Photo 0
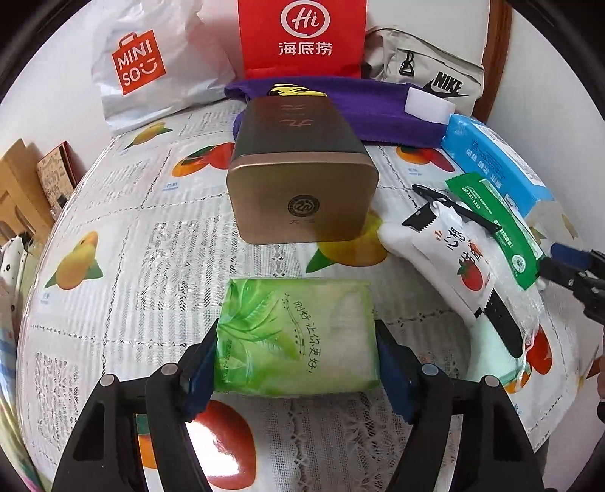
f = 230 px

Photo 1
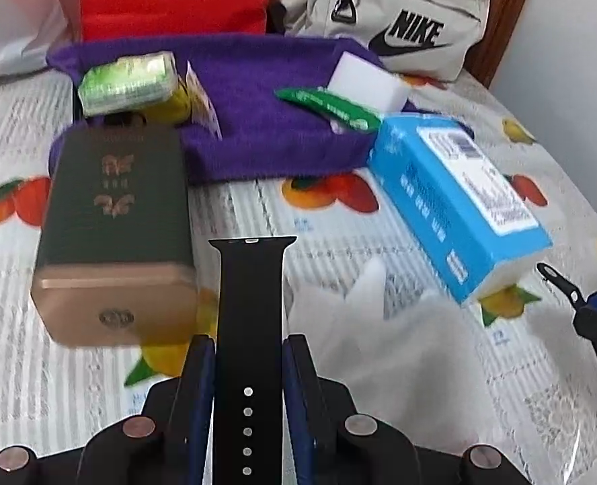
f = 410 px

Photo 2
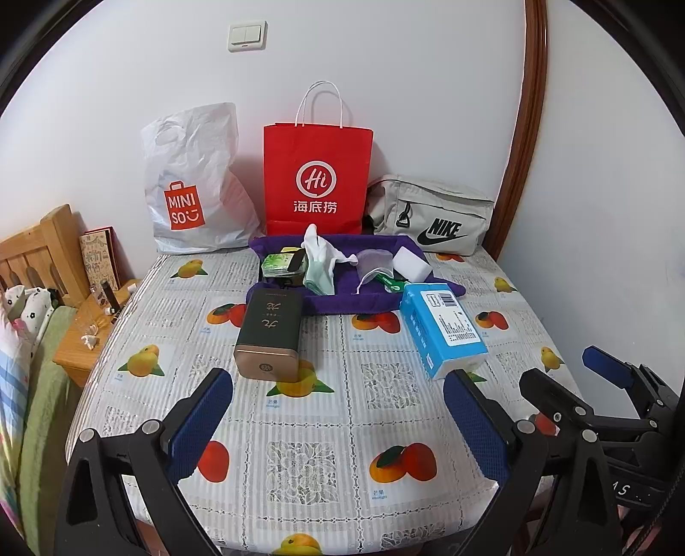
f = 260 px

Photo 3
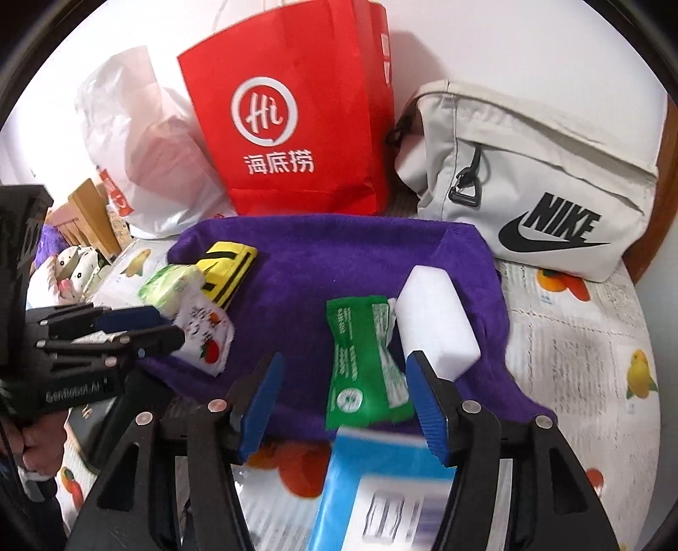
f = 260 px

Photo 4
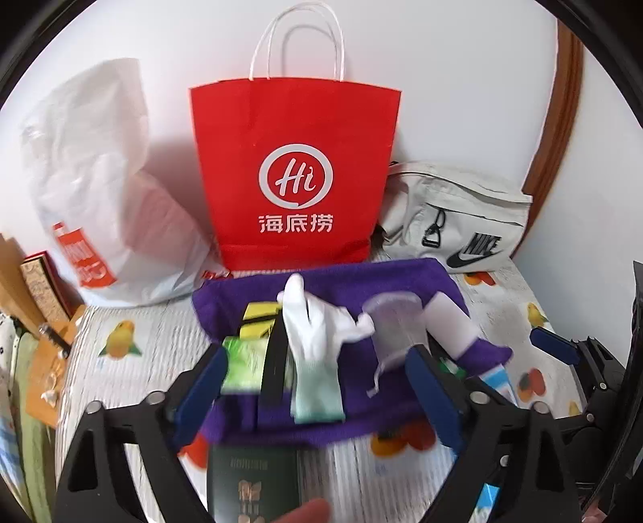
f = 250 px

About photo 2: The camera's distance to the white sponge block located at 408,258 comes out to 51 cm.
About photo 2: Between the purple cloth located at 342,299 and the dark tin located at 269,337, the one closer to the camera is the dark tin.
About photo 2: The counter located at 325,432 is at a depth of 29 cm.
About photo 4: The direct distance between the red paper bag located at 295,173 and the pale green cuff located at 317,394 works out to 24 cm.
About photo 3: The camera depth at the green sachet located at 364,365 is 18 cm.
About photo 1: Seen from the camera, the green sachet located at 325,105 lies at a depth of 39 cm.
